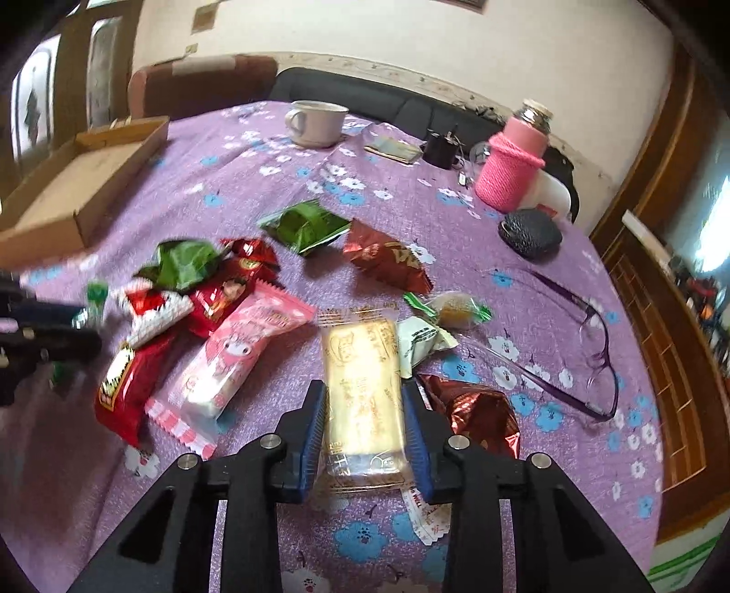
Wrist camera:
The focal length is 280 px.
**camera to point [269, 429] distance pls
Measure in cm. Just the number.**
11.6

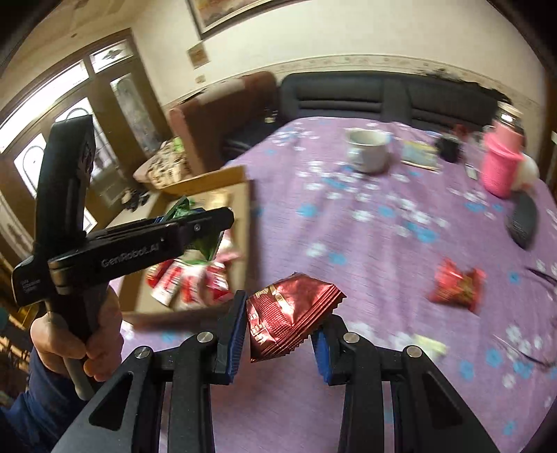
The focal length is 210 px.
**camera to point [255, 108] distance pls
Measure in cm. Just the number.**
145.6

